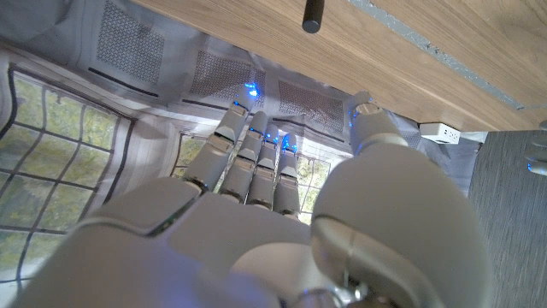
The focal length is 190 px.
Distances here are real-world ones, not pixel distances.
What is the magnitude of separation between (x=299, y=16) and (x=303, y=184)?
0.331 m

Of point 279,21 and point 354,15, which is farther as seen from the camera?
point 279,21

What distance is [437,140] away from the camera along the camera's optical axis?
29.59 inches

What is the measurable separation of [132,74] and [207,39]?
174 millimetres

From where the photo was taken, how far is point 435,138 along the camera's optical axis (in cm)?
72.5

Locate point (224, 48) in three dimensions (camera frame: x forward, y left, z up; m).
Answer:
(0.456, 0.126, 0.249)

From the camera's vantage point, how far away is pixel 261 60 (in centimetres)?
48.9

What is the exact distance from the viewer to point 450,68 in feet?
1.241

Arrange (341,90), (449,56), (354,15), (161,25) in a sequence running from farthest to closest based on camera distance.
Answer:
(341,90)
(161,25)
(449,56)
(354,15)

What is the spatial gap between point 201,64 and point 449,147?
992 millimetres

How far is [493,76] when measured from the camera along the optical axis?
0.371 m

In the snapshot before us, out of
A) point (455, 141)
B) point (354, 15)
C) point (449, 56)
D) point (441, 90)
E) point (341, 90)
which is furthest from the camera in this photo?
point (455, 141)

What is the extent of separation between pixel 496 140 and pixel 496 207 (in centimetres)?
47.7

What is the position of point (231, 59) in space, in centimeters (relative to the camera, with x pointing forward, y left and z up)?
(45.9, 11.0, 22.6)

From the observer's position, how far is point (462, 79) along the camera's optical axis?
404 mm

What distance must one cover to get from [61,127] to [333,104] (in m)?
0.600

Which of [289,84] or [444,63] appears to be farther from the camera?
[289,84]

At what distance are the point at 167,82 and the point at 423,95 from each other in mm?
641

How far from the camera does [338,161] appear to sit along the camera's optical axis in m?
0.536

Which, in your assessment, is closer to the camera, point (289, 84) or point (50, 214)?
point (50, 214)

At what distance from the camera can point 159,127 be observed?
1.348 feet

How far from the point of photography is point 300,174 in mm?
483

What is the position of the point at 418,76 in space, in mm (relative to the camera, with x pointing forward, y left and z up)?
(426, -317, 174)
